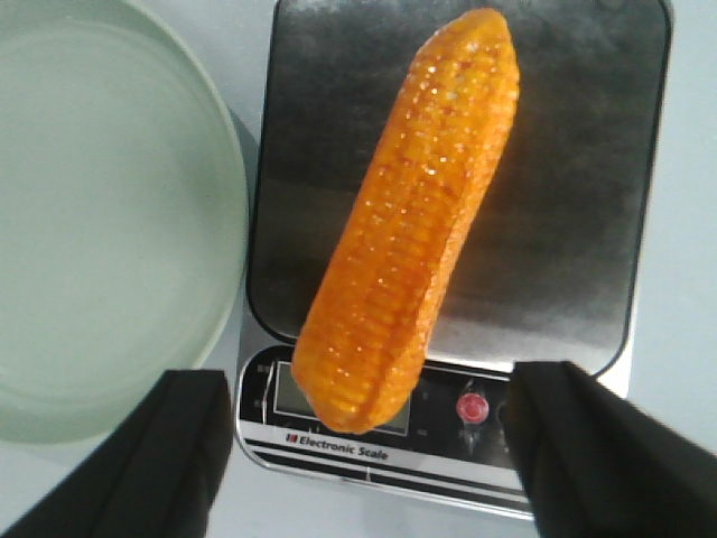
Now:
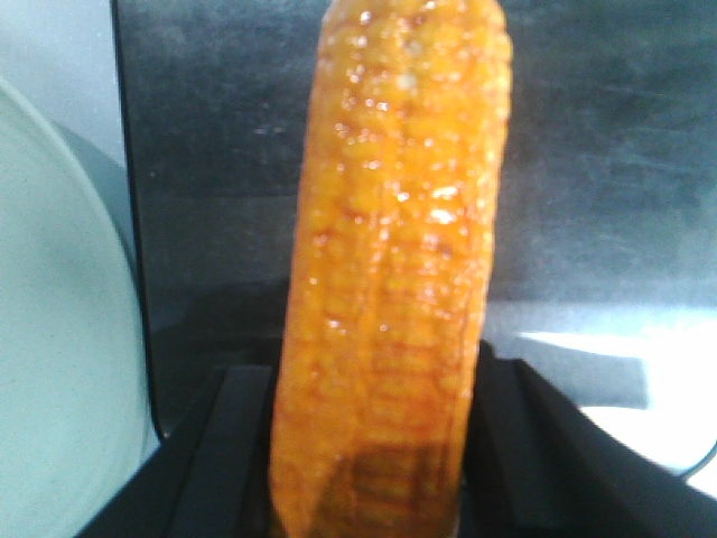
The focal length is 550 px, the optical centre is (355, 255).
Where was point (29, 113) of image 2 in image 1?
[202, 75]
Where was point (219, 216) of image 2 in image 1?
[315, 160]
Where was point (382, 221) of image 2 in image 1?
[418, 167]
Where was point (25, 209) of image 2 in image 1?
[175, 139]
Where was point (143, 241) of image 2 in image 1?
[264, 168]
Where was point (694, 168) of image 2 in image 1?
[622, 179]
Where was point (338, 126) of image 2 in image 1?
[408, 110]
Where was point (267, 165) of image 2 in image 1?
[352, 133]
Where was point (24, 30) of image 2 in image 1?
[194, 17]
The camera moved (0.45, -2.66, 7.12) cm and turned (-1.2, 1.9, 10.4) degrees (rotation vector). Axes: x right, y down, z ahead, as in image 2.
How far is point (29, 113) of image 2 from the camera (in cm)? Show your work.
In image 1: (202, 75)
Lens distortion: small
With the camera's turn undone = (202, 75) rotated by (1.2, -1.9, -10.4) degrees = (149, 93)
Disparity in x = 149 - 29 = 120 px
Pixels from centre = 149 - 355 = -206 px
Depth = (focal length · move right - pixels from centre · move ahead) / disparity = (550 · 0.45 - (-206) · 7.12) / 120 = (247.5 - (-1466.72)) / 120 = 1714.22 / 120 = 14.3 cm
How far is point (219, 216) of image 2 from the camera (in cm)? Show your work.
In image 1: (315, 160)
Lens distortion: small
With the camera's turn undone = (315, 160) rotated by (1.2, -1.9, -10.4) degrees = (279, 158)
Disparity in x = 279 - 219 = 60 px
Pixels from centre = 279 - 355 = -76 px
Depth = (focal length · move right - pixels from centre · move ahead) / disparity = (550 · 0.45 - (-76) · 7.12) / 60 = (247.5 - (-541.12)) / 60 = 788.62 / 60 = 13.1 cm
